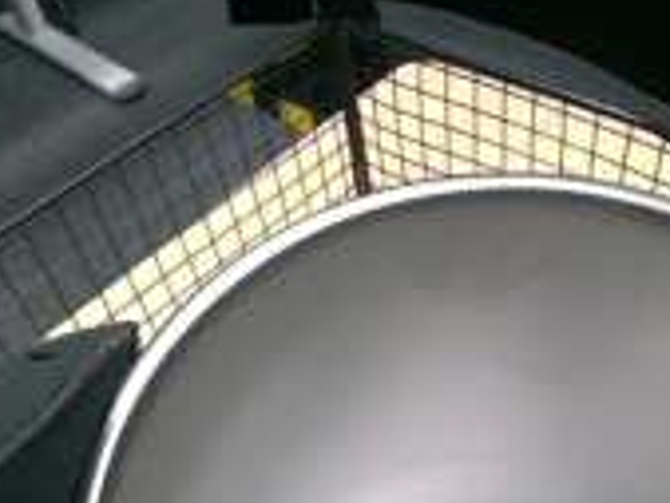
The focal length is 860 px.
What's the depth of point (37, 144) in this frame, in metres?
Answer:
The camera is separated from point (37, 144) by 1.81 m.
What's the depth of point (101, 5) in this frame, in metres?
Answer:
The camera is separated from point (101, 5) by 2.22 m.
What's the depth of point (382, 176) in this frame, in metres?
Answer:
The camera is separated from point (382, 176) by 0.56 m.
What's the depth of point (33, 283) in this frame, in metres?
Answer:
The camera is separated from point (33, 283) by 1.47 m.
What's the depth of point (291, 211) in this frame, in metres?
Answer:
The camera is separated from point (291, 211) by 0.54 m.
What's the depth of point (69, 176) in this frame, in metres?
Answer:
The camera is separated from point (69, 176) by 1.71 m.
In this picture, how far from the camera is point (307, 168), in metres?
Answer:
By my estimate, point (307, 168) is 0.57 m from the camera.
